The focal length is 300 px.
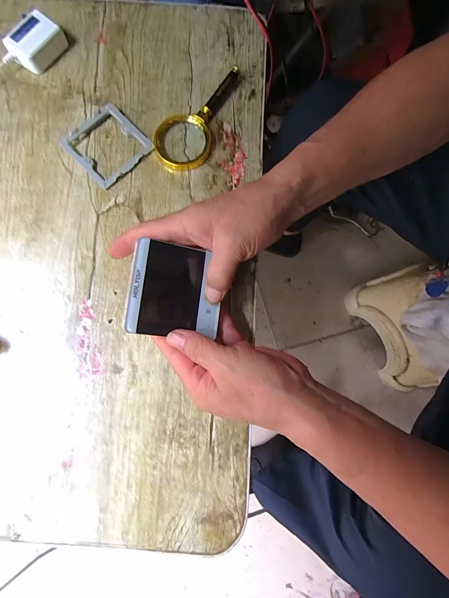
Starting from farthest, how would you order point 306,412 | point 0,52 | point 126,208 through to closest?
1. point 0,52
2. point 126,208
3. point 306,412

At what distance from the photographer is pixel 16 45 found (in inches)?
14.34

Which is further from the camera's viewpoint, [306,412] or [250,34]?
[250,34]

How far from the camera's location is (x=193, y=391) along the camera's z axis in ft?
0.833

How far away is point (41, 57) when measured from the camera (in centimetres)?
37.9

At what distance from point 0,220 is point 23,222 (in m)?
0.028

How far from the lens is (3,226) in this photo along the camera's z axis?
0.352 m

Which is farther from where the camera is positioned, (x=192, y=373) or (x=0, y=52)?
(x=0, y=52)

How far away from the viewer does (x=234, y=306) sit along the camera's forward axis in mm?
337

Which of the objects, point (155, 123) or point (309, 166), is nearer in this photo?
point (309, 166)

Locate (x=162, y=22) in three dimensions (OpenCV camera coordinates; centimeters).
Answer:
(-8.3, -37.4, 40.3)

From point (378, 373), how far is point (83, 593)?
34.91 inches

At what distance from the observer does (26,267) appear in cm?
34.4

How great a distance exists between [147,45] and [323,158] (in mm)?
320

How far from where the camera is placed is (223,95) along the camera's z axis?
0.376 meters

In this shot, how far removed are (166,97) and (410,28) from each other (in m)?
0.733

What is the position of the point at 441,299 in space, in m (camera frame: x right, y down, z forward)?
(0.375, 0.001, 0.513)

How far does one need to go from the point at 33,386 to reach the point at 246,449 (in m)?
0.242

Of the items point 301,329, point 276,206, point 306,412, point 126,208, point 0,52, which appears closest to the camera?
point 306,412

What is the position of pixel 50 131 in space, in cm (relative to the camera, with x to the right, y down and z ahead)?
(-21.9, -21.2, 37.6)

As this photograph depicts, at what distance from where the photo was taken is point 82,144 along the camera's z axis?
1.214 ft

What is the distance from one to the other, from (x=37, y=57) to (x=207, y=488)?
55.2cm

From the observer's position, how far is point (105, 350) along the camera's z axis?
1.081ft
